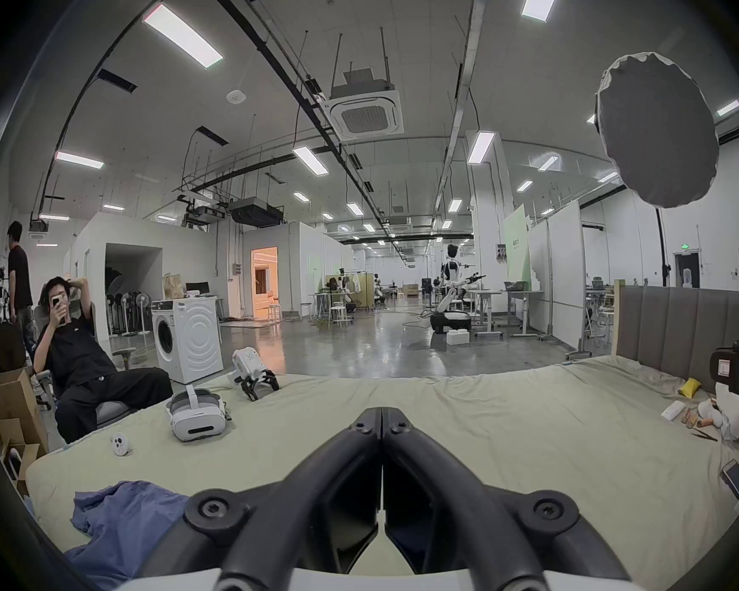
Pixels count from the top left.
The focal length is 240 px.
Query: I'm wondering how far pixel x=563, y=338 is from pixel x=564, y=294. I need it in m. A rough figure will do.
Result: 0.6 metres
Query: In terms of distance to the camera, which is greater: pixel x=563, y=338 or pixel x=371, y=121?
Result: pixel x=371, y=121
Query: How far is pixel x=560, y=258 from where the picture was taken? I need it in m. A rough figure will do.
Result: 2.5 metres
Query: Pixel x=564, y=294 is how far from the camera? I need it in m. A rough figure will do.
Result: 2.4 metres
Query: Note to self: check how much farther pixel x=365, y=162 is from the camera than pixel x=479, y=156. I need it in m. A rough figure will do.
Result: 2.5 metres
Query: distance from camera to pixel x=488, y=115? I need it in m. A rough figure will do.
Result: 4.1 metres
